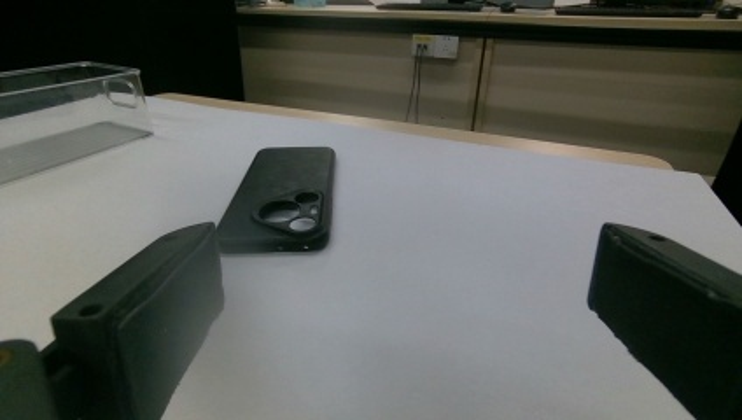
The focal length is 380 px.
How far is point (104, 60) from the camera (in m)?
0.982
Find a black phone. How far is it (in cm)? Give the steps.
Position in the image: (279, 198)
Edge pixels: (231, 200), (331, 200)
Span in pixels = 331 − 231 = 100 px
Physical span ≈ 7.5 cm
Distance from the camera = focal length × physical span ÷ span in pixels = 380 × 7.5 ÷ 100 = 28.5 cm
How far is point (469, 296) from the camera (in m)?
0.214
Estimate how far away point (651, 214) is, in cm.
28.9
